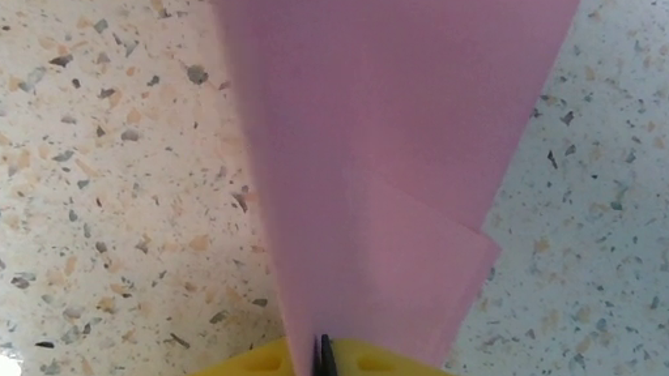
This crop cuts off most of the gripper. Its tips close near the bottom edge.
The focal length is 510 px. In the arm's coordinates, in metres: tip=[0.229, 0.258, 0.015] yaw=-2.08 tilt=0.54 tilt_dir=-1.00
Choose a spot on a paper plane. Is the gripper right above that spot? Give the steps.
Paper plane: pixel (414, 52)
Going straight down, the gripper lands at: (309, 350)
Offset right in the picture ≈ 0.022 m
Offset up in the picture ≈ 0.059 m
Picture right, in the arm's axes = (cos(yaw), sin(yaw)) = (cos(-2.08), sin(-2.08)) = (-0.487, -0.873)
Picture up, in the arm's axes = (-sin(yaw), cos(yaw)) = (0.873, -0.487)
Move = offset right × picture right + offset up × picture up = 0.022 × (-0.487, -0.873) + 0.059 × (0.873, -0.487) = (0.041, -0.048) m
New position = tip + move = (0.229, 0.258) + (0.041, -0.048) = (0.270, 0.210) m
Length of the move = √(0.041² + (-0.048)²) = 0.063 m
Lined up (within 0.02 m)? 0.063 ≥ 0.02, so no
